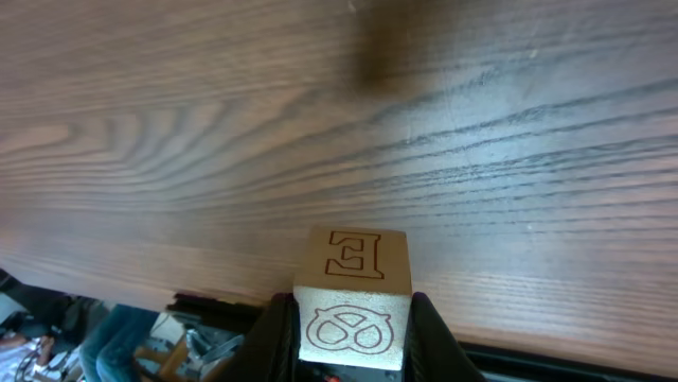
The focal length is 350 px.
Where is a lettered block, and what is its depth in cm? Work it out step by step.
Pixel: (354, 279)
Edges: (293, 289), (409, 302)
Apparent size = √((409 - 293)² + (302 - 289)²) = 117 px
Actual size ≈ 2.9 cm
Depth = focal length · actual size / apparent size = 350 · 2.9 / 117 = 8.7 cm
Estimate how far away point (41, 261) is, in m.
0.46
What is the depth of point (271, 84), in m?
0.15
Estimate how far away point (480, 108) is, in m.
0.13
